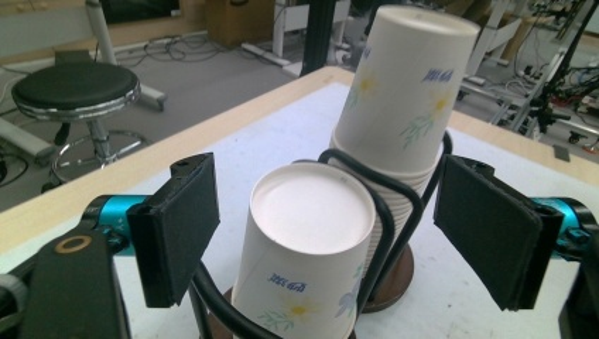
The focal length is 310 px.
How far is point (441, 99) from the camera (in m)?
0.161
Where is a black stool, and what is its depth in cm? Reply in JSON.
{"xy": [74, 92], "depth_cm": 85.3}
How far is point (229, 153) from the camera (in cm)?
37.7
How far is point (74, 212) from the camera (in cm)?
29.0
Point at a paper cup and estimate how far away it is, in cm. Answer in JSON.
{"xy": [312, 215], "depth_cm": 12.6}
